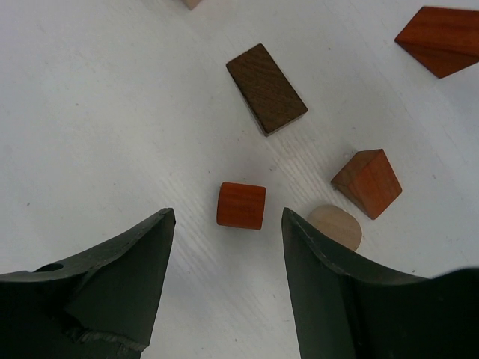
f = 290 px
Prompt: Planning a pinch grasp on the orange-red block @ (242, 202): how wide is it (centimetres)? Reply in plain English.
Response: The span of the orange-red block @ (242, 202) from edge to edge is 3.0 centimetres.

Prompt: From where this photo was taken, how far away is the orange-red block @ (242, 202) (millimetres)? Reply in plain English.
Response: The z-distance from the camera to the orange-red block @ (242, 202) is 188 millimetres.

